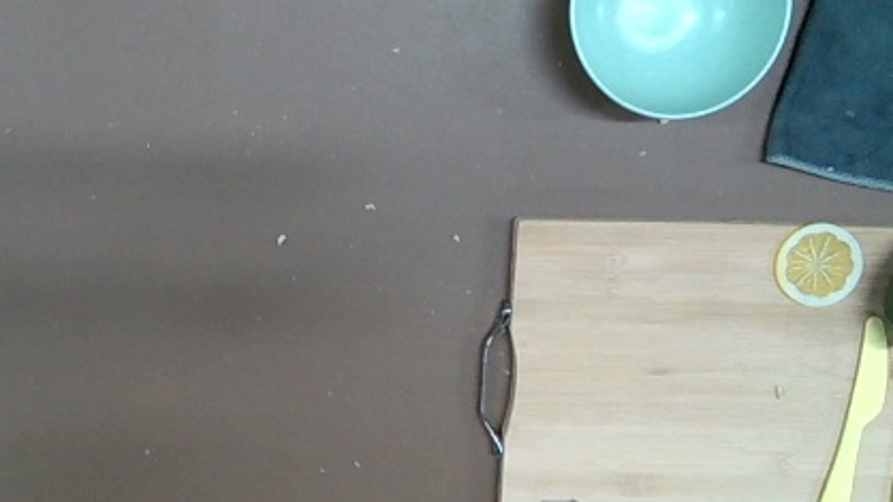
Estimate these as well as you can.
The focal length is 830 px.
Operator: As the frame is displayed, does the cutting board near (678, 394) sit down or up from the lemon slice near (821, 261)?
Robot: down
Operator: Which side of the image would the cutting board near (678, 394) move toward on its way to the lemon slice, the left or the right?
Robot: right
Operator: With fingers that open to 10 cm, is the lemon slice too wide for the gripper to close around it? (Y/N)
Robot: N.
